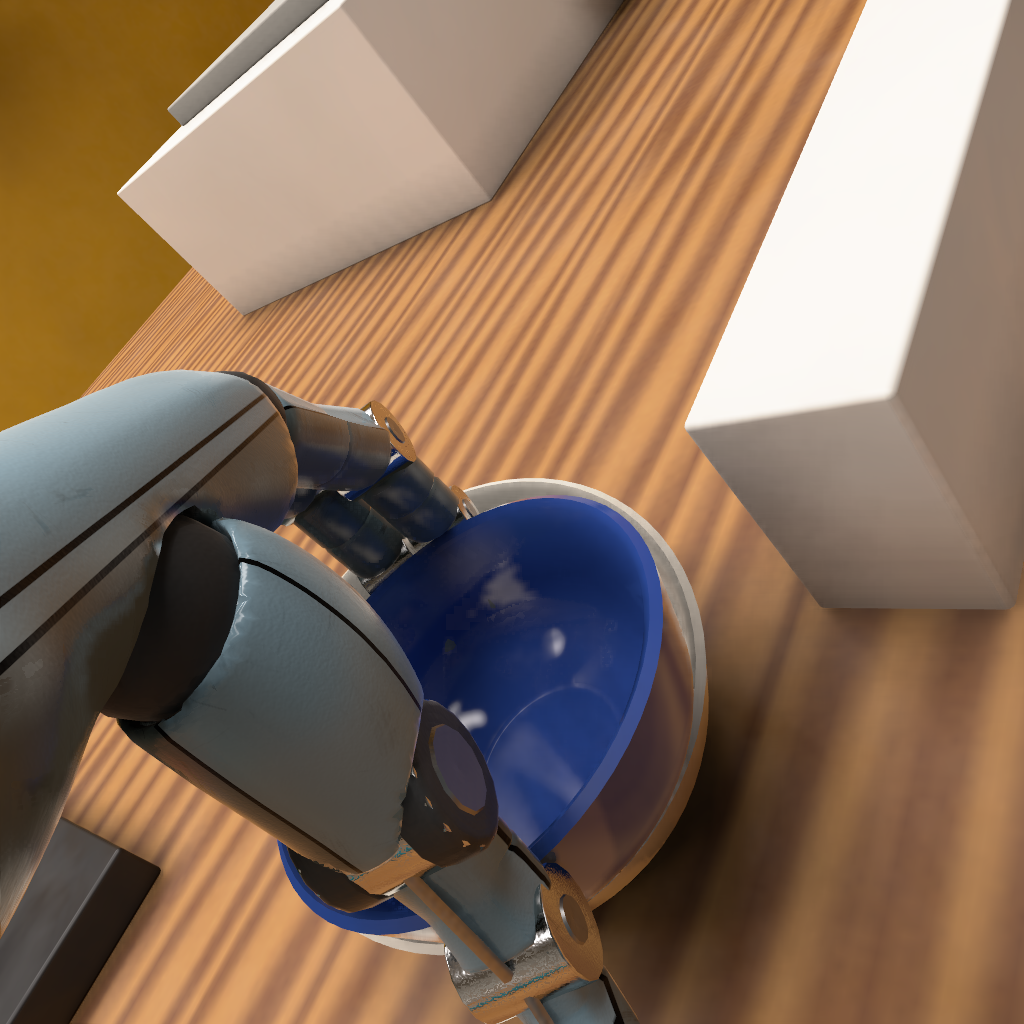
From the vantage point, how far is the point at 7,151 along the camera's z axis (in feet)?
7.364

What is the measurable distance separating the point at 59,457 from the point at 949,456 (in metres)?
0.171

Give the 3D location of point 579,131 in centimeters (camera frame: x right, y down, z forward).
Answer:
(4.7, -26.8, 64.3)

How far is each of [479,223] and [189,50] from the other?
7.893 feet

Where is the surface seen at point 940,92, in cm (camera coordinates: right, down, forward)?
(11.0, -10.8, 23.4)

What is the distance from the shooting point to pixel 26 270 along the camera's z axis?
225.6cm

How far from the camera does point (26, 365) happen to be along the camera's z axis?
2242 mm

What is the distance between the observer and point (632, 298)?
434 millimetres

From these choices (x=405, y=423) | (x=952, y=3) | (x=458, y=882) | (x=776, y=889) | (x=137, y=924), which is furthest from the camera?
(x=405, y=423)

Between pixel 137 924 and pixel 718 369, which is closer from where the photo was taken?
pixel 718 369

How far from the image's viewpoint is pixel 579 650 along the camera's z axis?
221 millimetres

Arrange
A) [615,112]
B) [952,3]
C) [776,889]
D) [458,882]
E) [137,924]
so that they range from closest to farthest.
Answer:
[458,882], [776,889], [952,3], [137,924], [615,112]

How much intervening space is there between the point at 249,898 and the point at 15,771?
0.289 m

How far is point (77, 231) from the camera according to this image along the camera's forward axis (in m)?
2.347

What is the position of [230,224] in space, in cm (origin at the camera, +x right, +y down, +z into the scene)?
(-25.3, -25.8, 82.1)

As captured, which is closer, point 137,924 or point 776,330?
point 776,330

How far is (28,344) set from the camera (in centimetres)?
224.8

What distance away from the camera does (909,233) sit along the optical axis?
20.5 cm

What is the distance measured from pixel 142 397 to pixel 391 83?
1.859ft

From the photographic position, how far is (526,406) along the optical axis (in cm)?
43.1

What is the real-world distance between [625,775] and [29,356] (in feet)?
8.052

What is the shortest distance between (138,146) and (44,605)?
9.089ft

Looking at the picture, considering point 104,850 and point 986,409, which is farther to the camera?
point 104,850
